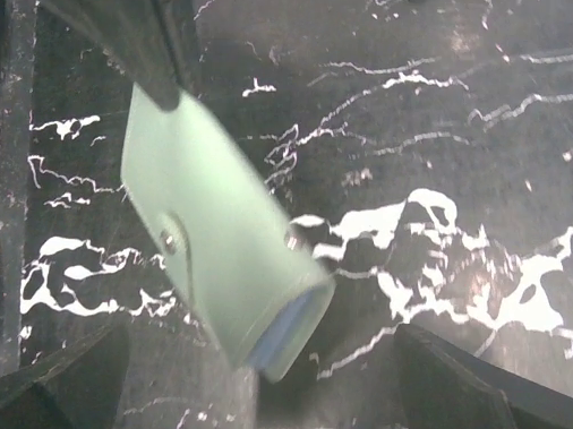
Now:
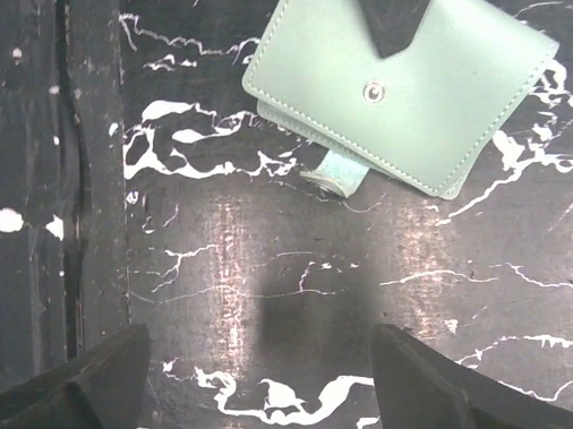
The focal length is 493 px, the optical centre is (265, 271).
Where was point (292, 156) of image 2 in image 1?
[172, 296]
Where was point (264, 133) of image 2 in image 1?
[147, 271]
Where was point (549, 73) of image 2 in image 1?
[438, 209]
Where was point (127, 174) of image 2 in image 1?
[23, 309]
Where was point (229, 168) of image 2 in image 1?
[113, 306]
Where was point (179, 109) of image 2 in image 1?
[72, 245]
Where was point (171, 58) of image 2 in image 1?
[68, 196]
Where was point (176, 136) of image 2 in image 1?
[67, 272]
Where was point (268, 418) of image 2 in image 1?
out of view
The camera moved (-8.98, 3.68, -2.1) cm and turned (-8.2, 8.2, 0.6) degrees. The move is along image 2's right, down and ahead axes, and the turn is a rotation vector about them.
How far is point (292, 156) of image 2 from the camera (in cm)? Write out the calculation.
Same point in image 1: (172, 296)
Lens distortion: small
Corrected for the turn = (172, 296) rotated by (8.2, -8.2, -0.6) degrees = (96, 226)
Disparity in x = 96 − 292 = -196 px
Pixels from centre = 96 − 265 = -169 px
Depth = (focal length × move right − pixels from centre × move ahead) / disparity = (493 × (-8.98) − (-169) × (-2.1)) / (-196) = (-4427.14 − 354.9) / (-196) = -4782.04 / (-196) = 24.4 cm
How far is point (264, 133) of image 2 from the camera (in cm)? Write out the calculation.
Same point in image 1: (147, 271)
Lens distortion: small
Corrected for the turn = (147, 271) rotated by (8.2, -8.2, -0.6) degrees = (67, 200)
Disparity in x = 67 − 264 = -197 px
Pixels from centre = 67 − 265 = -198 px
Depth = (focal length × move right − pixels from centre × move ahead) / disparity = (493 × (-8.98) − (-198) × (-2.1)) / (-197) = (-4427.14 − 415.8) / (-197) = -4842.94 / (-197) = 24.6 cm
